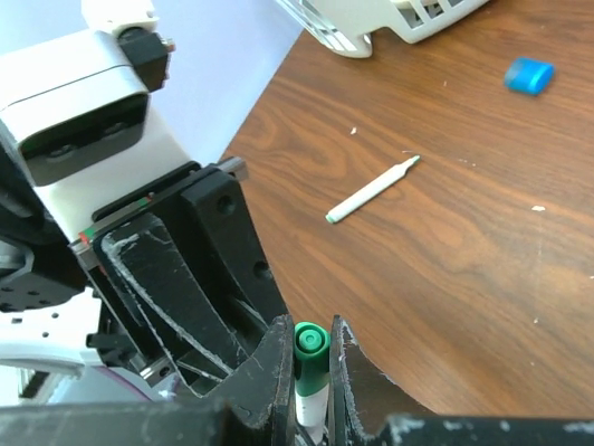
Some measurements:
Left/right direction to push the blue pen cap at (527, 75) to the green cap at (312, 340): left.
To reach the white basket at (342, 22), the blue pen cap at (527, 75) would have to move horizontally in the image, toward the left.
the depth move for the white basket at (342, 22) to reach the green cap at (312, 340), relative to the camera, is closer
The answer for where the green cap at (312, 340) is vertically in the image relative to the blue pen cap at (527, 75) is down.
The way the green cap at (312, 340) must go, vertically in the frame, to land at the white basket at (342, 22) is up.
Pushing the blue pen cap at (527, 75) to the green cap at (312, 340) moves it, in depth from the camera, closer
